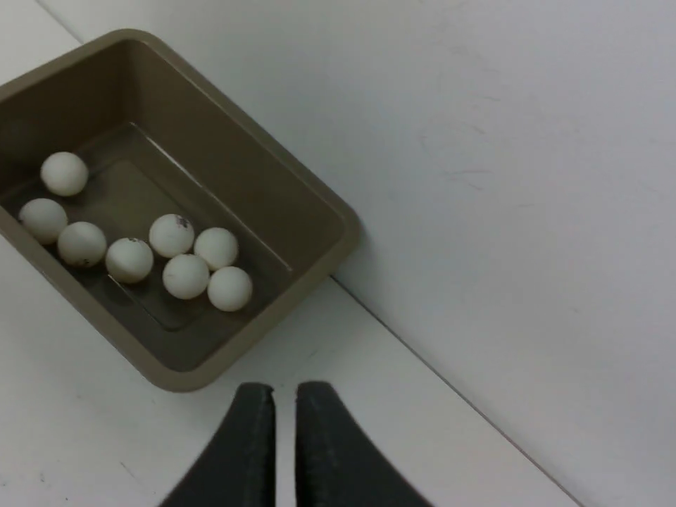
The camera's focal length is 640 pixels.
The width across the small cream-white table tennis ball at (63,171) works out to 4.1cm.
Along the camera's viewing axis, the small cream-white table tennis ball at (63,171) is 57.9cm out.
